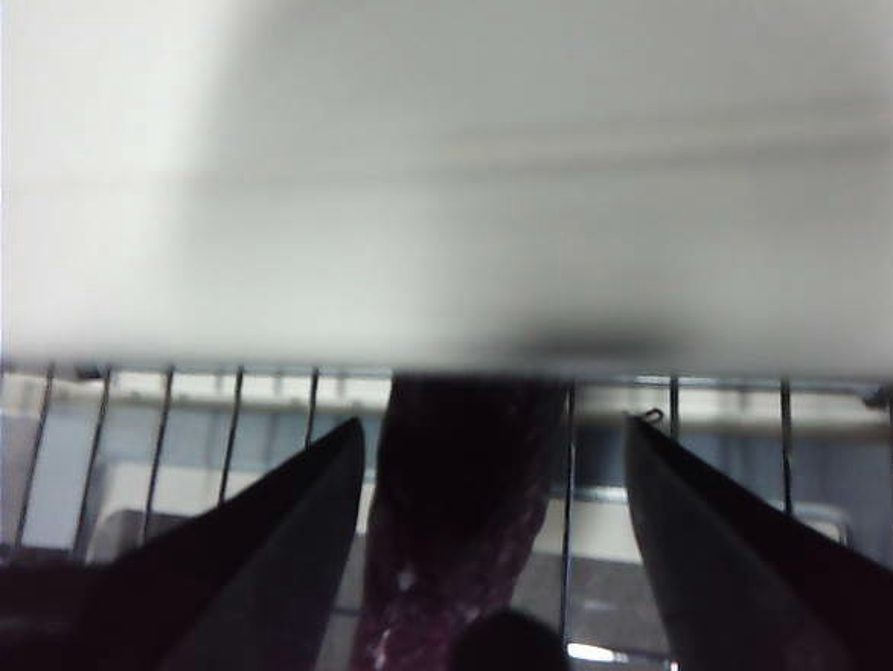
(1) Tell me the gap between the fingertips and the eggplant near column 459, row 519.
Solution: Approx. 0.5 inches.
